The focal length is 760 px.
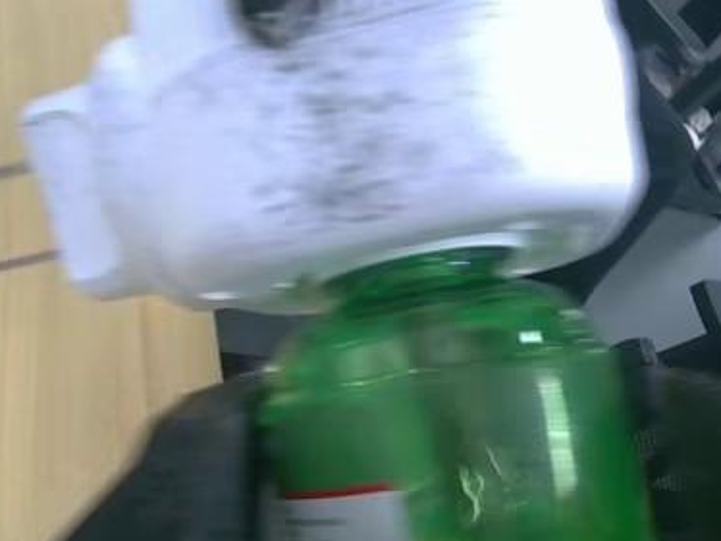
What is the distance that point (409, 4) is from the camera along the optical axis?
2.79 inches

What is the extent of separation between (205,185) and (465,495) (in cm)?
4.2

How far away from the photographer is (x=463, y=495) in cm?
8.1

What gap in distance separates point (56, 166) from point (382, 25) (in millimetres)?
41

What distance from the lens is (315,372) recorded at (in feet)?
0.278

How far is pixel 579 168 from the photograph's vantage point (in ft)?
0.234

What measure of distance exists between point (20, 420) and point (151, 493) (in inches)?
8.72

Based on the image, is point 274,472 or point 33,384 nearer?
point 274,472

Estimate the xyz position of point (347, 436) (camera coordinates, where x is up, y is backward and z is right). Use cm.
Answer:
(-1.8, -8.2, -0.1)

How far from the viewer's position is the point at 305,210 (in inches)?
2.85

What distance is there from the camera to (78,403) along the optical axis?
0.925 feet

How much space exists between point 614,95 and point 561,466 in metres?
0.039

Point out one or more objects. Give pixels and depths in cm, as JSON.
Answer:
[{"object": "bottle", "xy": [455, 463], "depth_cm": 8.1}]

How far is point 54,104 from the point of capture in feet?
0.284

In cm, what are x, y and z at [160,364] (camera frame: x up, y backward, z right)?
(-3.8, -30.9, -7.9)

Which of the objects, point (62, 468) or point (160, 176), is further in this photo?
point (62, 468)

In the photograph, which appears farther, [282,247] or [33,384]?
[33,384]

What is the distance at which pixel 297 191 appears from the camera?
2.85 inches
